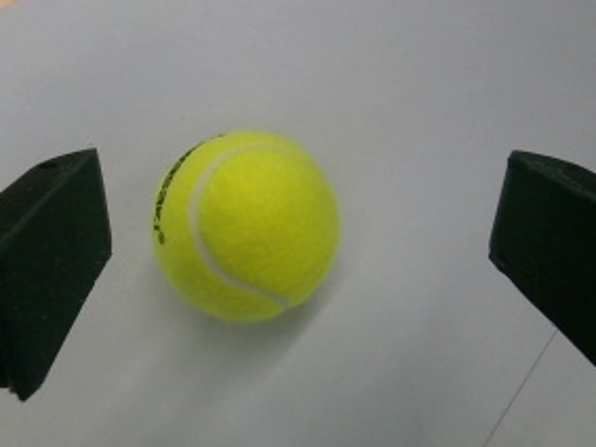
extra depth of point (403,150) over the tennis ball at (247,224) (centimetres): 9.3
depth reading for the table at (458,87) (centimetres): 24.9
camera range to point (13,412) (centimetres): 15.9
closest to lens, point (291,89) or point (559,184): point (559,184)
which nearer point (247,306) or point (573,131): point (247,306)
